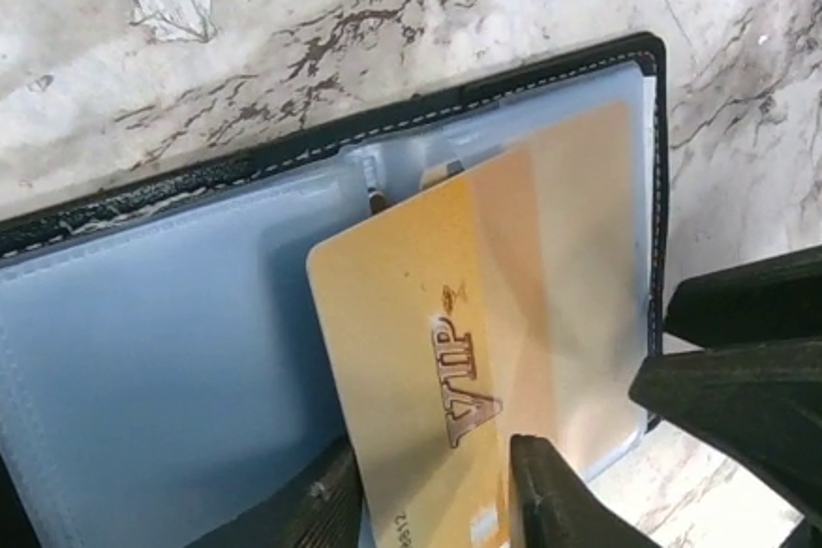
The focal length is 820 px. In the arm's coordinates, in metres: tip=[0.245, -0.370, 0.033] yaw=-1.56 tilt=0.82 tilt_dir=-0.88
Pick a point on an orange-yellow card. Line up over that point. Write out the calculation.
Orange-yellow card: at (470, 365)
Where the gripper would land: (421, 444)
Offset right in the image ≈ 0.013 m
Offset up in the image ≈ 0.013 m
Image right, in the arm's axes = (cos(yaw), sin(yaw)) = (cos(-1.56), sin(-1.56)) = (0.011, -1.000)
Image up, in the arm's axes = (-sin(yaw), cos(yaw)) = (1.000, 0.011)
Move = offset right × image right + offset up × image up = 0.013 × (0.011, -1.000) + 0.013 × (1.000, 0.011) = (0.013, -0.013) m
Goal = tip + move = (0.245, -0.370) + (0.013, -0.013) = (0.258, -0.383) m
Distance to move = √(0.013² + (-0.013)²) = 0.018 m
Lined up to begin with (within 0.02 m)? 0.018 < 0.02, so yes
